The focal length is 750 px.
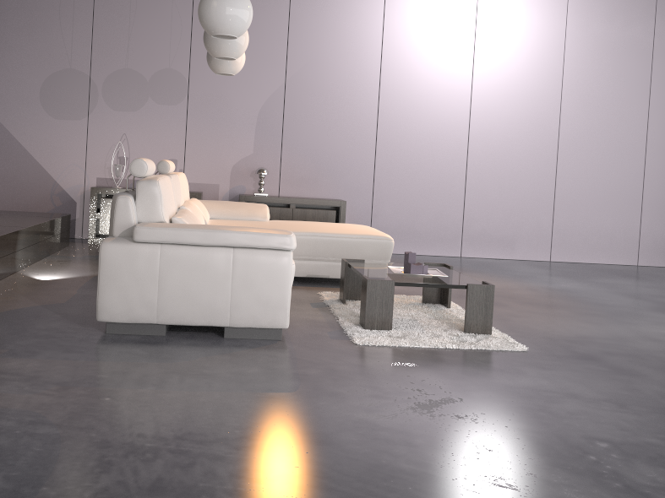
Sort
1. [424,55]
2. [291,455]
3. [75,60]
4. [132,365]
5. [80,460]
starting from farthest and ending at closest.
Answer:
[424,55]
[75,60]
[132,365]
[291,455]
[80,460]

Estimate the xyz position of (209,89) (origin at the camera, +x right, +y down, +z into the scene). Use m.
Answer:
(-1.28, -1.65, 7.60)

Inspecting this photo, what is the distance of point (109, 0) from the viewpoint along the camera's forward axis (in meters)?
7.36

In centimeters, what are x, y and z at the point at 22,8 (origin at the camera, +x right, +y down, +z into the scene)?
(-313, -243, 726)

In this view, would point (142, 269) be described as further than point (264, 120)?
No

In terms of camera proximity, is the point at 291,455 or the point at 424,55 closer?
the point at 291,455

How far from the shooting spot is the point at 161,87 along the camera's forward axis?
7531mm

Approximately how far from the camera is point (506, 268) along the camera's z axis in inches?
291

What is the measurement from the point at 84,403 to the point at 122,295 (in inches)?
40.4

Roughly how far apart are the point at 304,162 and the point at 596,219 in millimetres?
3263

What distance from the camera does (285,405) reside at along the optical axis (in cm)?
272

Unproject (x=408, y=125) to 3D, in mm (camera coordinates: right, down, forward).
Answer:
(808, -1317, 7929)

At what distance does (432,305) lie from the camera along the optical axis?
4929 mm

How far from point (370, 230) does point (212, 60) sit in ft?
5.90

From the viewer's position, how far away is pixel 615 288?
6.48 meters

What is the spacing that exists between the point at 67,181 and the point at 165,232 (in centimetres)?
444

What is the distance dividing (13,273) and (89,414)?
307cm

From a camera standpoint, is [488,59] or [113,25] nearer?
[113,25]

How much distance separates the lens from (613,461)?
2.42 meters

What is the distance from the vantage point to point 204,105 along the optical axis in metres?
7.61

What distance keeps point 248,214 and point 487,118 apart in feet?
10.8

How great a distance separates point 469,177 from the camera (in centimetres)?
808

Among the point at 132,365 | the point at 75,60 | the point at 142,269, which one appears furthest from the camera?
the point at 75,60
